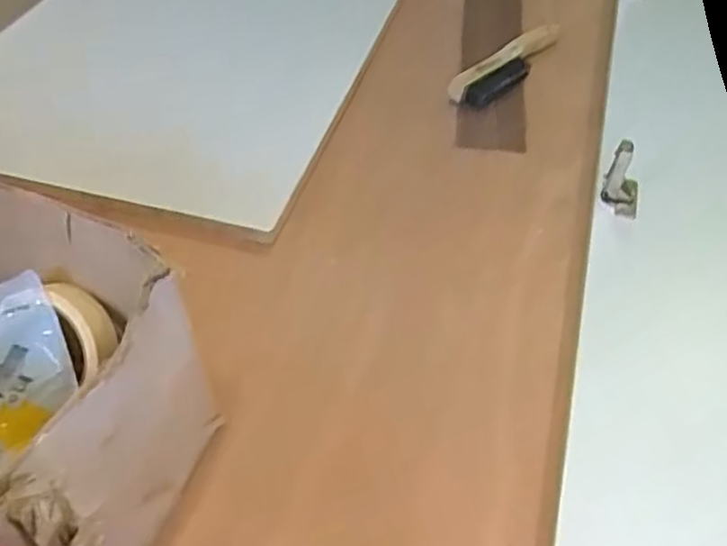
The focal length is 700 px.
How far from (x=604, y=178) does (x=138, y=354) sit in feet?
1.73

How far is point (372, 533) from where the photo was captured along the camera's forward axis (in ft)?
1.69

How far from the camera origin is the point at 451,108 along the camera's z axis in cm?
91.6

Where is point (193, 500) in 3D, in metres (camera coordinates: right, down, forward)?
(-0.128, 0.171, 0.531)

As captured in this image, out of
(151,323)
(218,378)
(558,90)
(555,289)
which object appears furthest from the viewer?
(558,90)

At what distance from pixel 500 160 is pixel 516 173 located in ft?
0.09

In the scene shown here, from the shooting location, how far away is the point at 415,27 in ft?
3.31

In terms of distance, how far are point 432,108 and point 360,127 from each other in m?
0.12

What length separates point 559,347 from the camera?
632mm

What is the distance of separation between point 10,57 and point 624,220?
766 mm

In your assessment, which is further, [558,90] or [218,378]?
[558,90]

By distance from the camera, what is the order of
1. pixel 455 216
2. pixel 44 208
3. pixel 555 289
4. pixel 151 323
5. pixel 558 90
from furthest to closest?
pixel 558 90
pixel 455 216
pixel 555 289
pixel 44 208
pixel 151 323

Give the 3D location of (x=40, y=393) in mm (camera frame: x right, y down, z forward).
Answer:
(-227, 84, 495)

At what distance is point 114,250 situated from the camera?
0.48m

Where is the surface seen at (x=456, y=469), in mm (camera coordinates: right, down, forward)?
(72, 152, 544)

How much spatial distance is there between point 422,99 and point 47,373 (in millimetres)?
592

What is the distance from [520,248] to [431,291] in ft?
0.39

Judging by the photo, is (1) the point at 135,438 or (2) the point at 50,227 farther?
(2) the point at 50,227

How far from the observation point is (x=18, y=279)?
1.640ft

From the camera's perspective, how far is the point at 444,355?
0.61m

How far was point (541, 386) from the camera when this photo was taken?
59.5cm

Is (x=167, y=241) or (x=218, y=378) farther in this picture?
(x=167, y=241)

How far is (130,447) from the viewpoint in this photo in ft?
1.45
